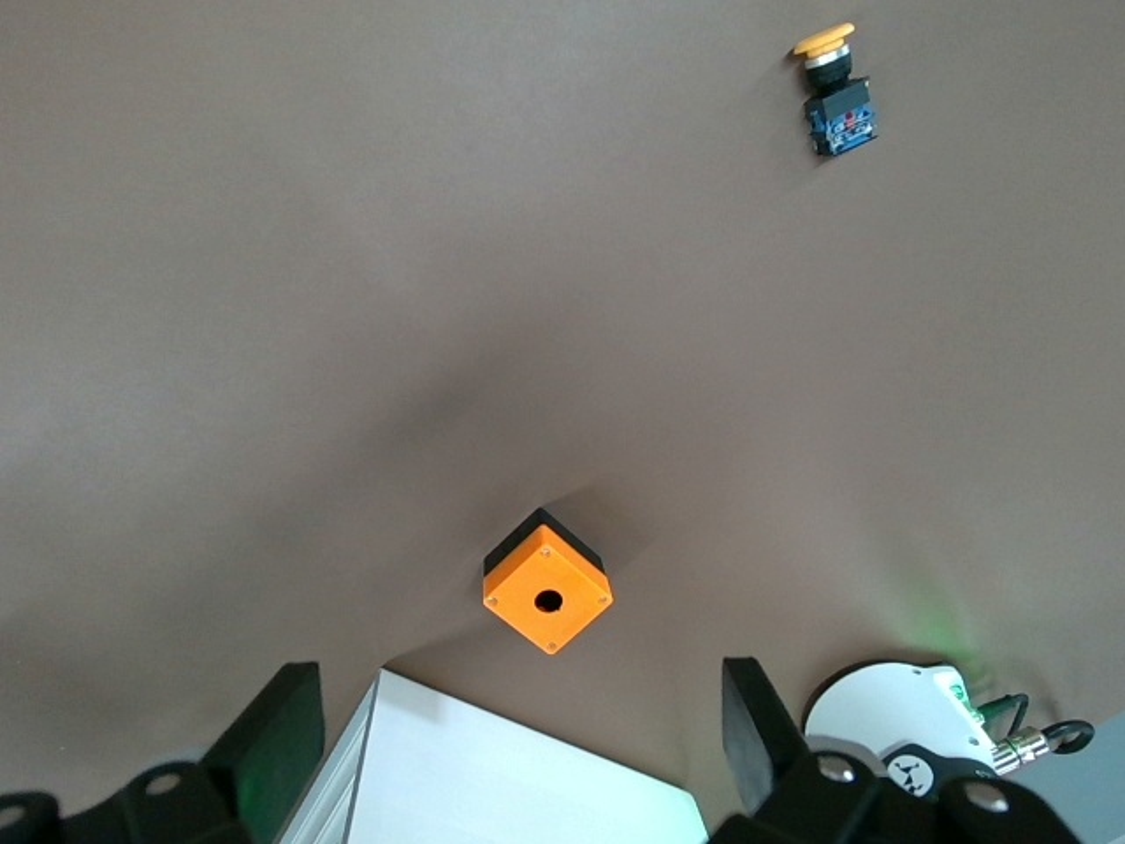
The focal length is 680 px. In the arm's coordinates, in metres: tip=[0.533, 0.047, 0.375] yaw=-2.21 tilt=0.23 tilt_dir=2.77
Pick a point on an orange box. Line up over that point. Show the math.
Orange box: at (545, 579)
Going straight down, the gripper lands at: (514, 338)
Error right in the picture ≈ 0.018 m
Error up in the picture ≈ -0.175 m
Picture right, in the arm's axes = (cos(yaw), sin(yaw)) = (cos(-2.21), sin(-2.21)) = (-0.597, -0.803)
Picture up, in the arm's axes = (-sin(yaw), cos(yaw)) = (0.803, -0.597)
Move = error right × picture right + error up × picture up = 0.018 × (-0.597, -0.803) + (-0.175) × (0.803, -0.597) = (-0.151, 0.090) m
Target = tip + move = (0.533, 0.047) + (-0.151, 0.090) = (0.382, 0.137) m
Length of the move = √((-0.151)² + 0.090²) = 0.176 m
Lined up already (within 0.02 m)? 0.176 ≥ 0.02, so no
